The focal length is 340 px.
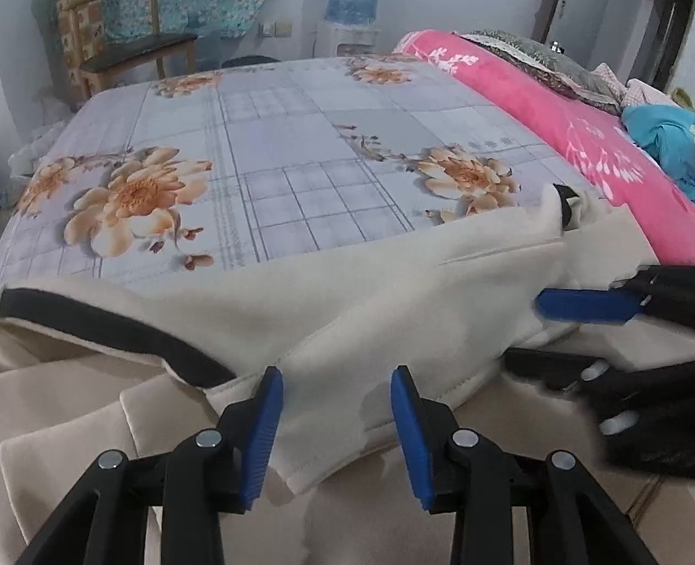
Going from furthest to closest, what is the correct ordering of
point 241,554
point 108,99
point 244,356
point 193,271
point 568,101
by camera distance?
point 568,101
point 108,99
point 193,271
point 244,356
point 241,554

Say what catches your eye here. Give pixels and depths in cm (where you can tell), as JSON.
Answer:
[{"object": "floral grey sheet", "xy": [281, 164], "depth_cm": 24.4}, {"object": "wooden chair", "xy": [127, 49], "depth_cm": 81.7}, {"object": "water dispenser", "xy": [352, 5]}, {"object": "pink blanket", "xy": [582, 126], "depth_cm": 36.0}, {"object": "large cream coat", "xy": [368, 296], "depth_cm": 13.9}]

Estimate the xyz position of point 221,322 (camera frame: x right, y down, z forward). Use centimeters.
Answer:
(-4.9, 1.5, 12.3)

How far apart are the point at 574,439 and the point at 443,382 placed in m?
0.08

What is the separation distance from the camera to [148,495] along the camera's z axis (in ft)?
0.19

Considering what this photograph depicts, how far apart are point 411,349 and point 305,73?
1.421 ft

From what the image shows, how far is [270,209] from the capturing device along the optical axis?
0.21 m

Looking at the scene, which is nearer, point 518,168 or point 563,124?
point 518,168

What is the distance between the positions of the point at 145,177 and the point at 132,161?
0.04 m

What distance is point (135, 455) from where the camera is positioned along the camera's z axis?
0.291 feet

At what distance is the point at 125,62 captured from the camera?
28.95 inches

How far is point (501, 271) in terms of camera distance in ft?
0.47

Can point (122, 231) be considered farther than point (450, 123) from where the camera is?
No

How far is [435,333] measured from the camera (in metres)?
0.12

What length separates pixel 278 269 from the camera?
5.71 inches

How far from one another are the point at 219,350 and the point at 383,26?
196.2 centimetres

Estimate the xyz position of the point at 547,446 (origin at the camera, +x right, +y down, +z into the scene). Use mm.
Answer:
(93, 75, 123)

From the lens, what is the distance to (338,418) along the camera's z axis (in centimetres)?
11.0
